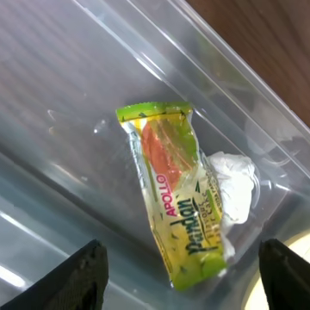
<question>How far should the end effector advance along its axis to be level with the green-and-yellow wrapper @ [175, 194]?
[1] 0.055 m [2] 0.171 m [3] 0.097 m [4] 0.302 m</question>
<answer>[3]</answer>
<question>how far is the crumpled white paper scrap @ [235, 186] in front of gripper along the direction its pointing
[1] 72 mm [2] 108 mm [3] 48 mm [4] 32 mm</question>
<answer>[2]</answer>
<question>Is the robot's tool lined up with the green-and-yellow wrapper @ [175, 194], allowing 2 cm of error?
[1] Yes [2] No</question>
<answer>[2]</answer>
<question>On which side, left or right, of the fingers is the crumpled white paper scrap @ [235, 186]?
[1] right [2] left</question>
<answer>[1]</answer>
